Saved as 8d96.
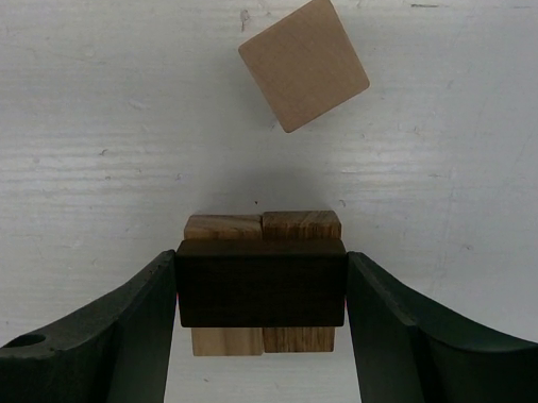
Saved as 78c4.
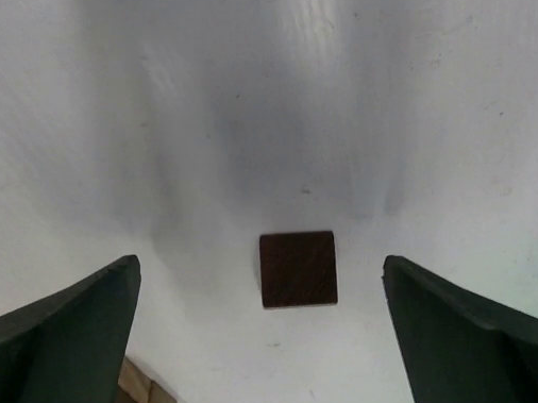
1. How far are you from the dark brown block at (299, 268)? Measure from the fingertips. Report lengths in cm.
roughly 2.0 cm
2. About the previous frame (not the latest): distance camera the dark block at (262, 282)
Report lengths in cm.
roughly 14.3 cm
